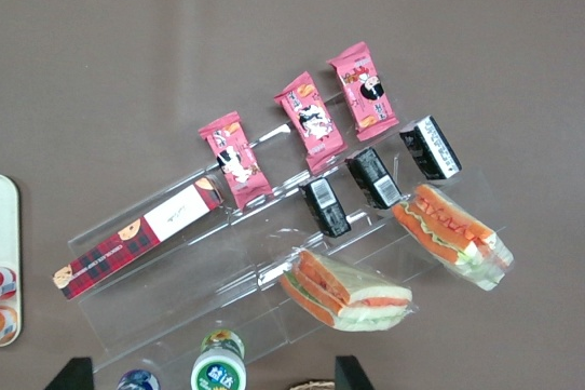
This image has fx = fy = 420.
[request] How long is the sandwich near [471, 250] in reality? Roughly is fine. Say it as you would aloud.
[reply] Fourteen centimetres
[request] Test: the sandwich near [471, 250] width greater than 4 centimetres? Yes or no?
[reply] Yes
